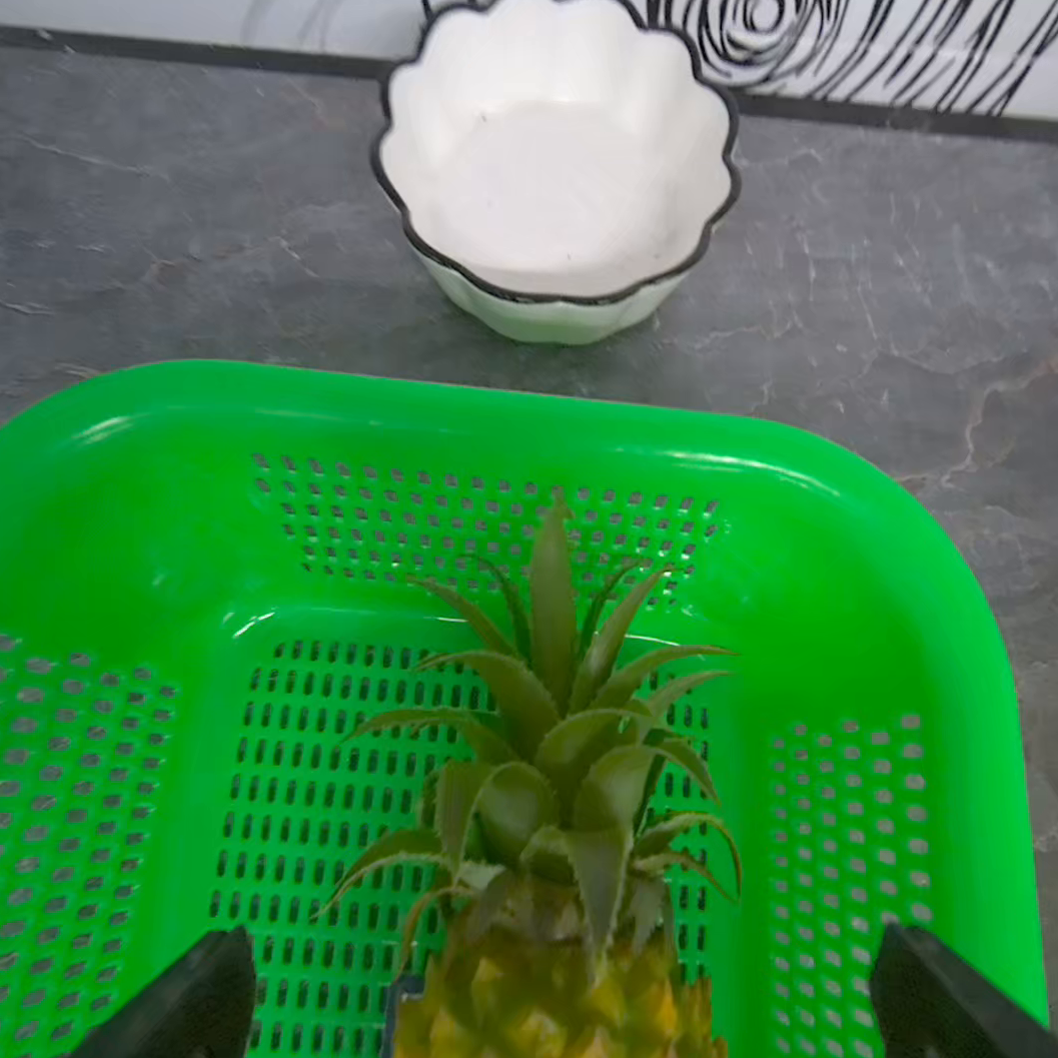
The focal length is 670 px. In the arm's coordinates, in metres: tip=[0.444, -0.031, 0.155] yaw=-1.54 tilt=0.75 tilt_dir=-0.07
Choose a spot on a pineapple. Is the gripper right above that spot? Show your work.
Pineapple: at (558, 1050)
Going straight down, the gripper lands at: (537, 891)
Error right in the picture ≈ 0.004 m
Error up in the picture ≈ -0.028 m
Picture right, in the arm's axes = (cos(yaw), sin(yaw)) = (cos(-1.54), sin(-1.54)) = (0.031, -1.000)
Picture up, in the arm's axes = (-sin(yaw), cos(yaw)) = (1.000, 0.031)
Move = error right · picture right + error up · picture up = 0.004 · (0.031, -1.000) + (-0.028) · (1.000, 0.031) = (-0.028, -0.005) m
Target = tip + move = (0.444, -0.031) + (-0.028, -0.005) = (0.416, -0.036) m
Length of the move = √((-0.028)² + (-0.005)²) = 0.028 m
Lined up (within 0.02 m)? 0.028 ≥ 0.02, so no
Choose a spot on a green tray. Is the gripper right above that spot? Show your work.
Green tray: at (143, 616)
Going straight down, the gripper lands at: (537, 891)
Error right in the picture ≈ -0.118 m
Error up in the picture ≈ 0.069 m
Picture right, in the arm's axes = (cos(yaw), sin(yaw)) = (cos(-1.54), sin(-1.54)) = (0.031, -1.000)
Picture up, in the arm's axes = (-sin(yaw), cos(yaw)) = (1.000, 0.031)
Move = error right · picture right + error up · picture up = -0.118 · (0.031, -1.000) + 0.069 · (1.000, 0.031) = (0.065, 0.120) m
Target = tip + move = (0.444, -0.031) + (0.065, 0.120) = (0.509, 0.089) m
Length of the move = √(0.065² + 0.120²) = 0.136 m
Lined up (within 0.02 m)? 0.136 ≥ 0.02, so no
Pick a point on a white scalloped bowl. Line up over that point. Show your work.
White scalloped bowl: at (551, 149)
Going straight down, the gripper lands at: (537, 891)
Error right in the picture ≈ 0.008 m
Error up in the picture ≈ 0.275 m
Picture right, in the arm's axes = (cos(yaw), sin(yaw)) = (cos(-1.54), sin(-1.54)) = (0.031, -1.000)
Picture up, in the arm's axes = (-sin(yaw), cos(yaw)) = (1.000, 0.031)
Move = error right · picture right + error up · picture up = 0.008 · (0.031, -1.000) + 0.275 · (1.000, 0.031) = (0.275, 0.001) m
Target = tip + move = (0.444, -0.031) + (0.275, 0.001) = (0.719, -0.030) m
Length of the move = √(0.275² + 0.001²) = 0.275 m
Lined up already (within 0.02 m)? 0.275 ≥ 0.02, so no
